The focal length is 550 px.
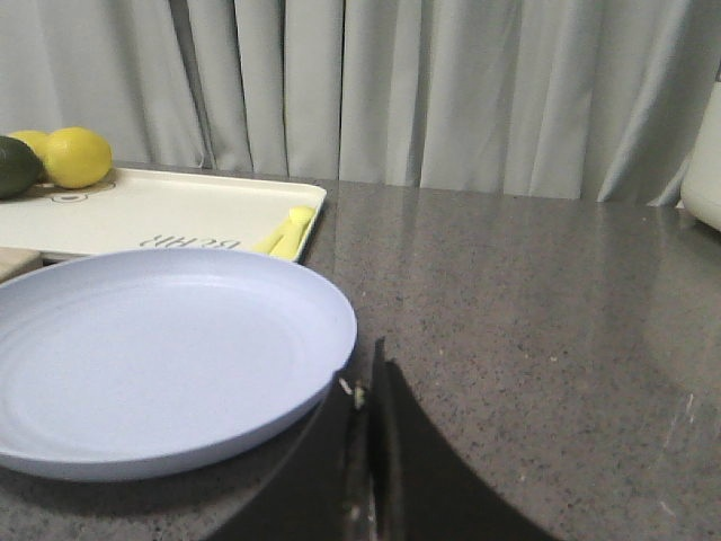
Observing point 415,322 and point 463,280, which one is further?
point 463,280

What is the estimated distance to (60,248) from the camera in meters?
0.476

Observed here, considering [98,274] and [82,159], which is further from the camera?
[82,159]

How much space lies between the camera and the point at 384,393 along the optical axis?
0.322 feet

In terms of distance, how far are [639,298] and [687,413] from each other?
16.1cm

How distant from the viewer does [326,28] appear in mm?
694

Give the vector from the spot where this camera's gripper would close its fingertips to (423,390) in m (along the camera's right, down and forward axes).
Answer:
(0.035, 0.045, 0.206)

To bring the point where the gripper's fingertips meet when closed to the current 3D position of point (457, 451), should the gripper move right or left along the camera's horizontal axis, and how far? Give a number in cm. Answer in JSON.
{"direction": "right", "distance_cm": 4.7}

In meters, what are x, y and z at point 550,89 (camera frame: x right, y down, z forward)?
(0.236, -0.205, 0.681)

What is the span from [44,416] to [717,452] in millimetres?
344

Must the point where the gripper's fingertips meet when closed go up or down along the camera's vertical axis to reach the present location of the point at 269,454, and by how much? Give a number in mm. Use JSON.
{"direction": "down", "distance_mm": 63}

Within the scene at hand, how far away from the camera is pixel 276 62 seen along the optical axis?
72.5cm

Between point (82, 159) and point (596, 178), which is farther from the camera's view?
point (596, 178)

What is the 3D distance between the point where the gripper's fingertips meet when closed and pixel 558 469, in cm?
19.3

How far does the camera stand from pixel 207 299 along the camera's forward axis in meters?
0.396

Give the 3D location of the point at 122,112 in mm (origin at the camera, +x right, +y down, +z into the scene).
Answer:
(-318, -197, 757)

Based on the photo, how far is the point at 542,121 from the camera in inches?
27.53

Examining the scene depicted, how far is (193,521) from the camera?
0.755ft

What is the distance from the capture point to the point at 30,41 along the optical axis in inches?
28.86

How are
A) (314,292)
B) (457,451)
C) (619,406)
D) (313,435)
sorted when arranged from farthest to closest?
(314,292), (619,406), (457,451), (313,435)

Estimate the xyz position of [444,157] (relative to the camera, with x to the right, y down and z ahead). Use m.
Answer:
(0.116, -0.133, 0.735)

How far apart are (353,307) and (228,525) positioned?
353mm

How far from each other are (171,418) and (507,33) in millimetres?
600

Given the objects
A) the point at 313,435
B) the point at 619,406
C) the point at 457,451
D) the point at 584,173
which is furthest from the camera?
the point at 584,173

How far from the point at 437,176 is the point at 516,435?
500 millimetres

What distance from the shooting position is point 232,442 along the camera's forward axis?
9.14 inches

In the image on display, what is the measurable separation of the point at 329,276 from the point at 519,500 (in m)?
0.254
